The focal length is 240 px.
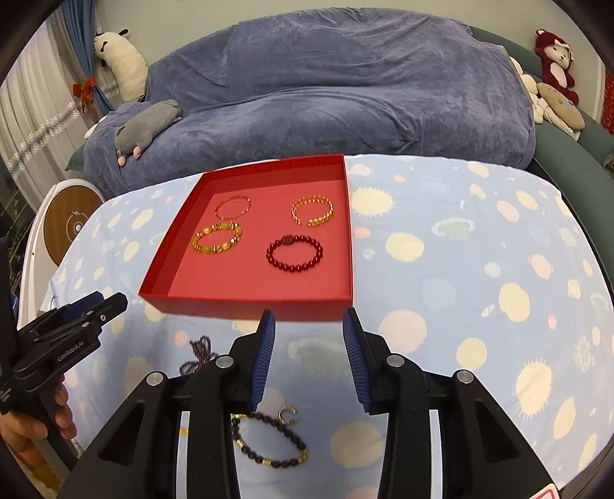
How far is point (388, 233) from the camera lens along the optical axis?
0.946ft

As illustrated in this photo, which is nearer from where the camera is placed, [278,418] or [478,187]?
[278,418]

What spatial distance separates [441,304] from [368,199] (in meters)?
0.183

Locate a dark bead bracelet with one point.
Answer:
(268, 441)

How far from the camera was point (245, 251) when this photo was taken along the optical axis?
1.001 ft

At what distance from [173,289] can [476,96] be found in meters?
1.228

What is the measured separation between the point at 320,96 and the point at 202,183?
2.343ft

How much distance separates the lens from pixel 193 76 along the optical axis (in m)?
1.004

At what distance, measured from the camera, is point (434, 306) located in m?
0.220

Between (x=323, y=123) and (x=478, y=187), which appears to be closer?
(x=478, y=187)

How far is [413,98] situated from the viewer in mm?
724

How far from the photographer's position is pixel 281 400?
189 mm

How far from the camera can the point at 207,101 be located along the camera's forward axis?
42.30 inches

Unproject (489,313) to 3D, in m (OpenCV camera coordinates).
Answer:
(0.196, 0.060, 0.199)

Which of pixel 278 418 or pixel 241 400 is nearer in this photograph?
pixel 241 400

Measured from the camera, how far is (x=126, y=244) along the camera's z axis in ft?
1.219

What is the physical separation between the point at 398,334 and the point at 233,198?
1.061ft

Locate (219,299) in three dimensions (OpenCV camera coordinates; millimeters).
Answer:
(-81, 38, 206)
